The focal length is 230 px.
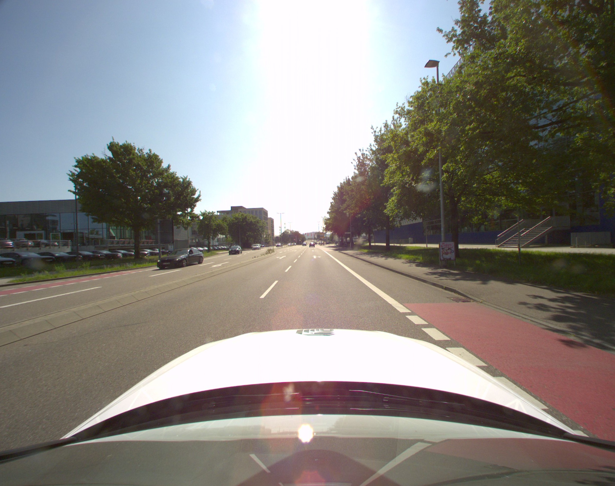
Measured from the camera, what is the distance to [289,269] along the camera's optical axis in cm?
1325

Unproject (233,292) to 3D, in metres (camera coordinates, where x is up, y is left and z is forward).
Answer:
(-1.58, 2.50, 7.31)

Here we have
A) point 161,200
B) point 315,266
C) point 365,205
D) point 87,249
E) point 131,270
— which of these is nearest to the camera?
point 315,266

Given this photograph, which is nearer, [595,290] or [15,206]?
[595,290]

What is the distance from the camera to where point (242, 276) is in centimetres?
1065

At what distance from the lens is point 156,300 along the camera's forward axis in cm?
642

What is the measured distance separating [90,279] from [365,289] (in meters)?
16.1

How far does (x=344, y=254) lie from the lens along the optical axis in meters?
27.3

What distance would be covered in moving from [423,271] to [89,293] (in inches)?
517

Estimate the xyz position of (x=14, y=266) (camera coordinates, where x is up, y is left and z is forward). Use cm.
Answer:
(-193, 2334, 1809)

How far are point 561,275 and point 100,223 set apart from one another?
3819 centimetres

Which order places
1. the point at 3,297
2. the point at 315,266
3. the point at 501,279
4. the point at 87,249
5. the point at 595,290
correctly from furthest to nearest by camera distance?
the point at 87,249
the point at 315,266
the point at 3,297
the point at 501,279
the point at 595,290

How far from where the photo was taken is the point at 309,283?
345 inches

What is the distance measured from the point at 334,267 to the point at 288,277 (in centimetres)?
434

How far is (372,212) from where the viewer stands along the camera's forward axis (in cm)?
3389

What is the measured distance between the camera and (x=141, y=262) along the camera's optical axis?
80.6ft

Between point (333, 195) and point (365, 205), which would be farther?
point (333, 195)

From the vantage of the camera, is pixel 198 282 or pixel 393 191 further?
pixel 393 191

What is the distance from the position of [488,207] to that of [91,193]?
36.6m

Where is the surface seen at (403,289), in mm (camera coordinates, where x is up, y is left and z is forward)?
(-1498, -2882, 7273)

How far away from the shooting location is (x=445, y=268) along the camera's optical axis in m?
10.7

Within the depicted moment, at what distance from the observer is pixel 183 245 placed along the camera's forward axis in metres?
43.8

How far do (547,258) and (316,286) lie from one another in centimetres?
1518
